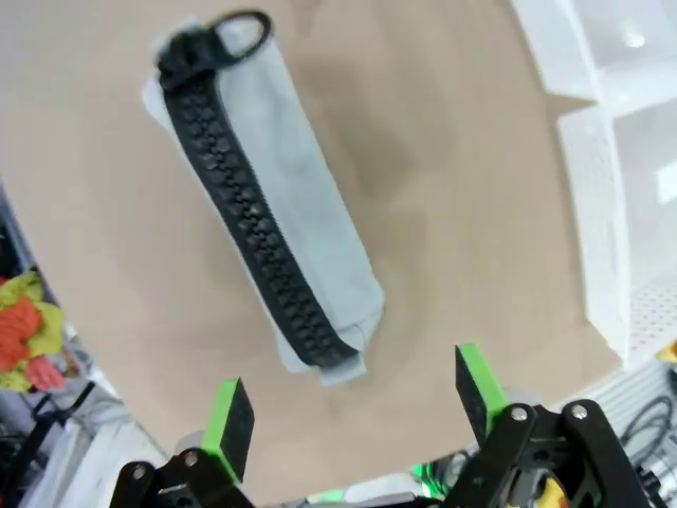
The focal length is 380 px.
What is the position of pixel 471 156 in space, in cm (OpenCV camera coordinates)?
(10.1, -7.7, 25.9)

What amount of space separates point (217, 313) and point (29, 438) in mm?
1517

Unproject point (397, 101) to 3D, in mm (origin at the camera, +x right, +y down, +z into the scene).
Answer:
(44, -109, 241)

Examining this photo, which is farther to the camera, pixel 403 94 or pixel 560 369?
pixel 560 369

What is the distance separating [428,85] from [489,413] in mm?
220

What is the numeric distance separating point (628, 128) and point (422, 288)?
25.5 cm

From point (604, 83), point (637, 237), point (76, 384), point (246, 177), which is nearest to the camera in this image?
point (246, 177)

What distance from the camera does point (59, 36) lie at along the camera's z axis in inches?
7.31

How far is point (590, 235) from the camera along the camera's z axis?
26.2 cm

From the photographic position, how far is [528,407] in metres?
0.089

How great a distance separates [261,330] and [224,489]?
0.197m

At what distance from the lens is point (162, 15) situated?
0.651ft

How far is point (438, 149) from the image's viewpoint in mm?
255

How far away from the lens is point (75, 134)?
0.692 feet

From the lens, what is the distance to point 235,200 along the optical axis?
17.0 cm

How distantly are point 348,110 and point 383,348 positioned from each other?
18.1 centimetres

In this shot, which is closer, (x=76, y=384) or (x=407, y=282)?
(x=407, y=282)

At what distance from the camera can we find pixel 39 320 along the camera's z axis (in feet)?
3.080

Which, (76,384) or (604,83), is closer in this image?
(604,83)

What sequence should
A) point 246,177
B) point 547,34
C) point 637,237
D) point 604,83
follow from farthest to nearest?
point 637,237 > point 604,83 > point 547,34 > point 246,177

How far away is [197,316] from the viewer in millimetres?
265

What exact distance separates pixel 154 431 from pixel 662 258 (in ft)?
1.823

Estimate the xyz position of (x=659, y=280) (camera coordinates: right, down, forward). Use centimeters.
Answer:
(37.3, 2.1, 32.2)
